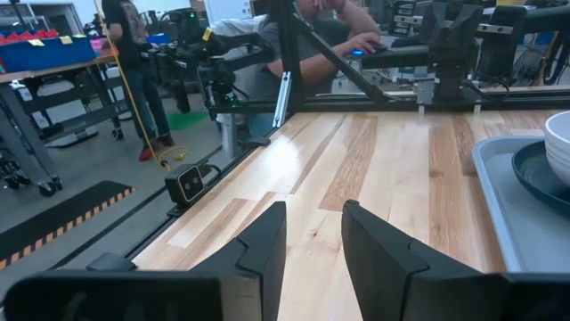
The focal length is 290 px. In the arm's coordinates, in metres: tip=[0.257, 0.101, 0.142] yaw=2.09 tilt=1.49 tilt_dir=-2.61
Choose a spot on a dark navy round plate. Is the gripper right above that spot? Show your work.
Dark navy round plate: pixel (539, 179)
Going straight down, the gripper lands: below the image
Offset right in the image ≈ 0.275 m
Offset up in the image ≈ 0.205 m
Image right, in the arm's axes = (cos(yaw), sin(yaw)) = (cos(2.09), sin(2.09)) = (-0.496, 0.868)
Image up, in the arm's axes = (-sin(yaw), cos(yaw)) = (-0.868, -0.496)
Move = offset right × image right + offset up × image up = 0.275 × (-0.496, 0.868) + 0.205 × (-0.868, -0.496) = (-0.314, 0.137) m
New position = tip + move = (0.257, 0.101) + (-0.314, 0.137) = (-0.057, 0.238) m
Length of the move = √((-0.314)² + 0.137²) = 0.343 m
Lined up (within 0.02 m)? 0.343 ≥ 0.02, so no
